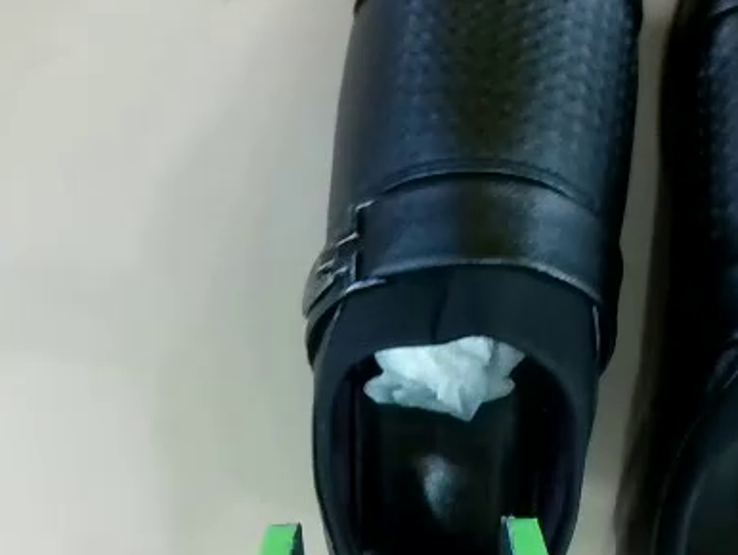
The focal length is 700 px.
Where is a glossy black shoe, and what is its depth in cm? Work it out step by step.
Pixel: (490, 106)
Edge pixels: (314, 273), (615, 302)
Size in the image = sqrt((615 - 314)^2 + (302 - 273)^2) = 302 px
Actual size: about 7.4 cm
Depth = focal length * actual size / size in the image = 700 * 7.4 / 302 = 17.2 cm
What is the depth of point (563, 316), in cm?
14.4
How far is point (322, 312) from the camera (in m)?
0.171
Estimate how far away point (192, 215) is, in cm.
24.4
